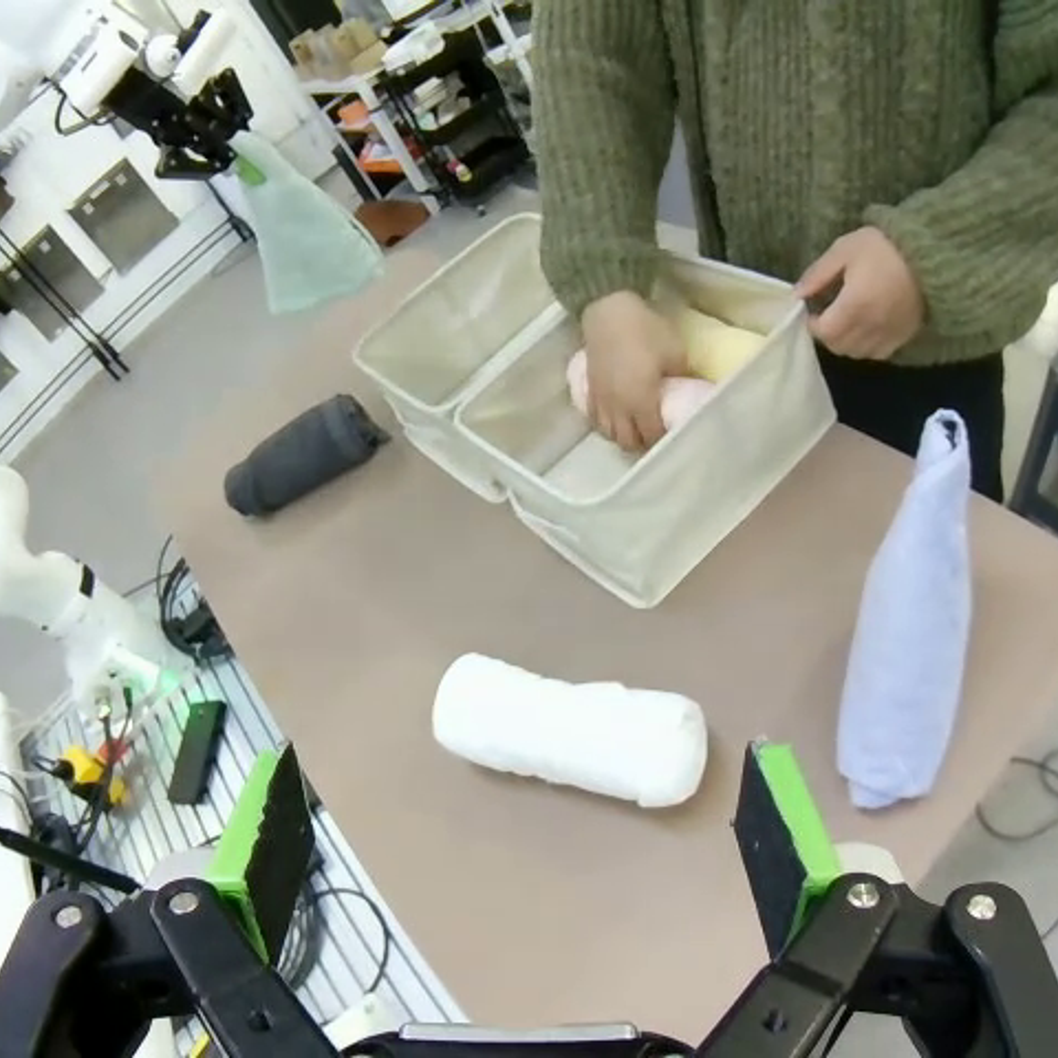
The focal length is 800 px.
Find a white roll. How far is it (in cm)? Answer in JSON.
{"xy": [616, 739], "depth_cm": 55.3}
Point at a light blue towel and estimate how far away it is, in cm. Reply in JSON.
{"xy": [898, 710], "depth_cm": 48.2}
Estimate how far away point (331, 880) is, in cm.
83.0
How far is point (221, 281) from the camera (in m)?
4.01
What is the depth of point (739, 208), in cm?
69.4
